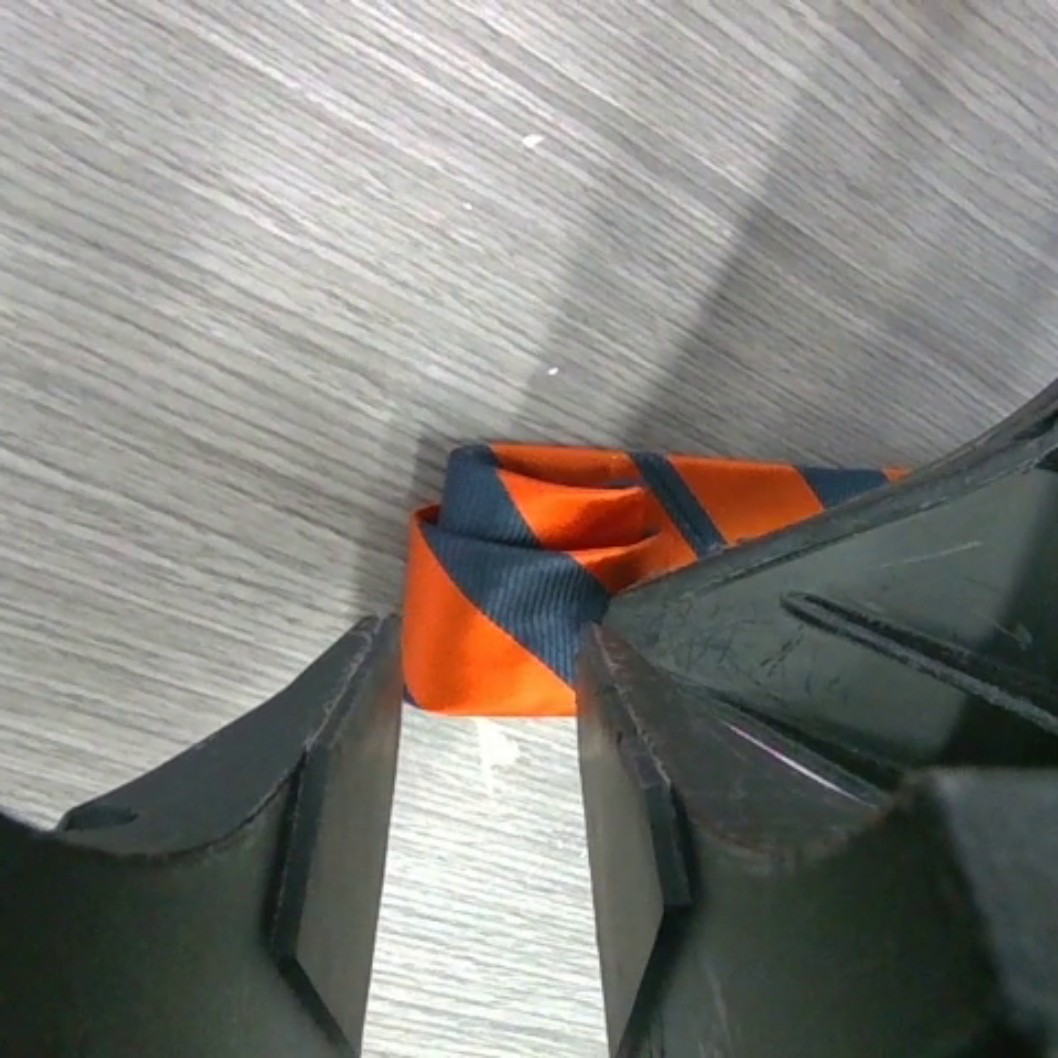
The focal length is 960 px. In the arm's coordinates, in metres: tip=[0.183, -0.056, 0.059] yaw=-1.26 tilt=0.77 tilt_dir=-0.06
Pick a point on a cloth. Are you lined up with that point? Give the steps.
Cloth: at (556, 527)
Spot straight below the gripper: (431, 604)
Error right in the picture ≈ 0.024 m
Error up in the picture ≈ 0.013 m
Picture right, in the arm's axes = (cos(yaw), sin(yaw)) = (cos(-1.26), sin(-1.26)) = (0.306, -0.952)
Picture up, in the arm's axes = (-sin(yaw), cos(yaw)) = (0.952, 0.306)
Move = error right * picture right + error up * picture up = 0.024 * (0.306, -0.952) + 0.013 * (0.952, 0.306) = (0.020, -0.019) m
Target = tip + move = (0.183, -0.056) + (0.020, -0.019) = (0.203, -0.075) m
Distance to move = sqrt(0.020^2 + (-0.019)^2) = 0.028 m
Lined up (within 0.02 m)? 0.028 >= 0.02, so no
